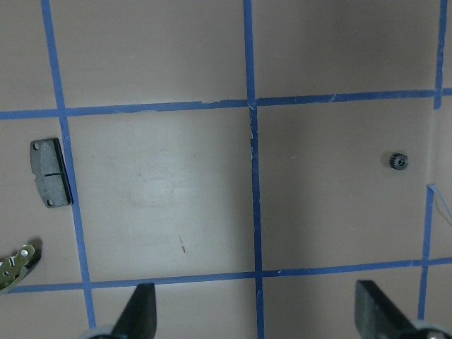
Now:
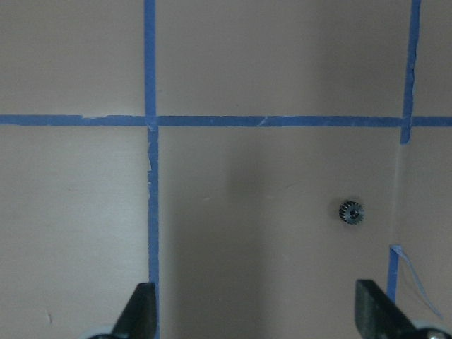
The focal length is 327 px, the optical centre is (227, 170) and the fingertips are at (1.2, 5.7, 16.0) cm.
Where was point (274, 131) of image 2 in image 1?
[341, 104]
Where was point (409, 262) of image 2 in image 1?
[441, 196]
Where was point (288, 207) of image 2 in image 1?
[352, 160]
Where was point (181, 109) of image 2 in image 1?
[273, 92]
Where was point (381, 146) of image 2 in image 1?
[419, 112]
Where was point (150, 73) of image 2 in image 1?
[249, 67]
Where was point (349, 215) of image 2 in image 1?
[398, 163]
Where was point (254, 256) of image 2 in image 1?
[328, 198]
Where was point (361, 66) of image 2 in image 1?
[404, 53]
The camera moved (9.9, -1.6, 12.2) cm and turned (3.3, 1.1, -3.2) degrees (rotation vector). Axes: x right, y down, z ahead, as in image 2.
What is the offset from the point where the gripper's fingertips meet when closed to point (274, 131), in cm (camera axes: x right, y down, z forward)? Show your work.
In image 1: (341, 104)
Lens distortion: small
With the camera's turn undone = (341, 104) rotated by (-3.3, -1.1, 3.2) degrees = (336, 130)
Disparity in x = 336 - 274 = 62 px
Pixels from centre = 336 - 227 = 109 px
Depth = (focal length * move right - pixels from centre * move ahead) / disparity = (327 * 9.9 - 109 * 12.2) / 62 = (3237.3 - 1329.8) / 62 = 1907.5 / 62 = 30.8 cm
Right of the camera = (x - centre x) * depth / focal length = (274 - 227) * 30.8 / 327 = 4.4 cm
Down from the camera = (y - centre y) * depth / focal length = (131 - 170) * 30.8 / 327 = -3.7 cm
Offset = (right, down, depth) - fingertips = (4.4, -3.7, 30.8) - (1.2, 5.7, 16.0) = (3.2, -9.4, 14.8) cm
Would closing now pinch that exact spot? no
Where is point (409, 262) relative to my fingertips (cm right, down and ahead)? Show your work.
In image 1: (441, 196)
Lens distortion: small
With the camera's turn undone = (441, 196) rotated by (-3.3, -1.1, 3.2) degrees = (431, 226)
Disparity in y = 226 - 262 = -36 px
Pixels from centre = 226 - 170 = 56 px
Depth = (focal length * move down - pixels from centre * move ahead) / disparity = (327 * (-1.6) - 56 * 12.2) / (-36) = (-523.2 - 683.2) / (-36) = -1206.4 / (-36) = 33.5 cm
Right of the camera = (x - centre x) * depth / focal length = (409 - 227) * 33.5 / 327 = 18.6 cm
Down from the camera = (y - centre y) * depth / focal length = (262 - 170) * 33.5 / 327 = 9.4 cm
Offset = (right, down, depth) - fingertips = (18.6, 9.4, 33.5) - (1.2, 5.7, 16.0) = (17.4, 3.7, 17.5) cm
Would closing now pinch that exact spot? no
